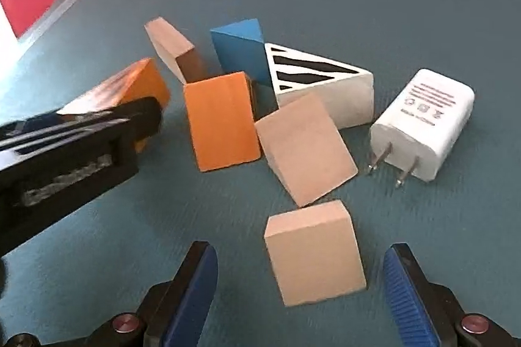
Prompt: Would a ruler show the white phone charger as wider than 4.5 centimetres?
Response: no

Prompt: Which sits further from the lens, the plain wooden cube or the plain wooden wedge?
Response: the plain wooden wedge

